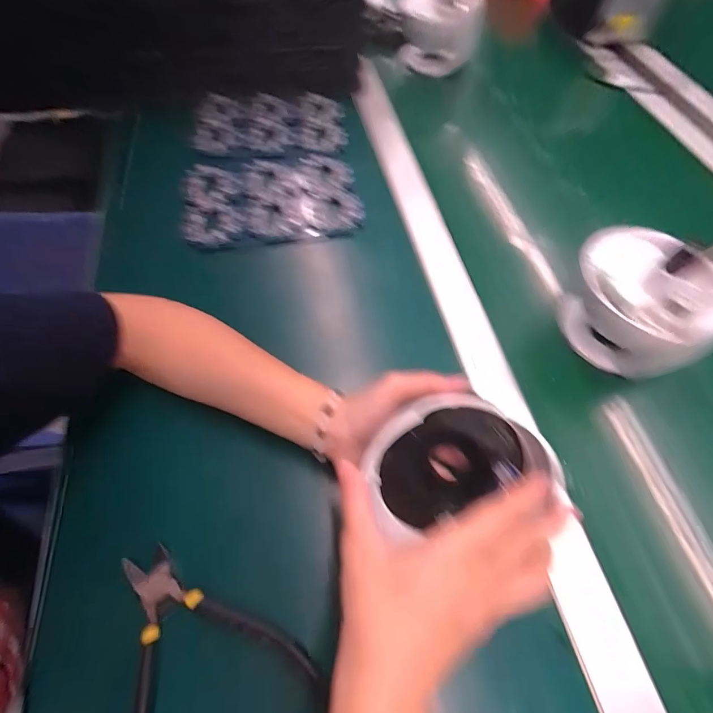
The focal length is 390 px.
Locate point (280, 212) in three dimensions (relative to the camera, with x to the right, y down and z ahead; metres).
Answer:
(-0.087, -0.165, 0.444)

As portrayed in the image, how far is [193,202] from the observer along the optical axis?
0.446m

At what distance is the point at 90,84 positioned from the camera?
23.77 inches

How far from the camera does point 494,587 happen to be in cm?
19.1

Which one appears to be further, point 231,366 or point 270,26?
point 270,26

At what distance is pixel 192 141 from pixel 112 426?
38.9cm

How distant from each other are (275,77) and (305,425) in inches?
22.02

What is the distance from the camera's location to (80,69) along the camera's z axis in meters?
0.584

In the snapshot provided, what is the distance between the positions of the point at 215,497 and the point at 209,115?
0.500 metres

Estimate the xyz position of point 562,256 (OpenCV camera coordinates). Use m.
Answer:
(0.390, -0.190, 0.731)

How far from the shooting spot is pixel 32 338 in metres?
0.294

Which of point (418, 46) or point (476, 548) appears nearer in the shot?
point (476, 548)

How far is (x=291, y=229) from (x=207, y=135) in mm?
226

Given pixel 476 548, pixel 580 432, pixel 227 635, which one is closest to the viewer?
pixel 476 548

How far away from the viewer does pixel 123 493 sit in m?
0.319

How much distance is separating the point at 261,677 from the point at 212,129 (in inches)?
23.69

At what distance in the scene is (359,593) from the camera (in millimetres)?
189

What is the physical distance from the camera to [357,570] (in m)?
0.195

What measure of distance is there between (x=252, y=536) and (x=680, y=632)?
667 millimetres

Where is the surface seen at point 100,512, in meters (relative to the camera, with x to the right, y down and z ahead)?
(-0.207, 0.126, 0.312)

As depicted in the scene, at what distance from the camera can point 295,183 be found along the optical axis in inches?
18.63

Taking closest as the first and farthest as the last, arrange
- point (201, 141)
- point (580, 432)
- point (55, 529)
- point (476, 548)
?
1. point (476, 548)
2. point (55, 529)
3. point (201, 141)
4. point (580, 432)

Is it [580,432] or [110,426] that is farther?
[580,432]
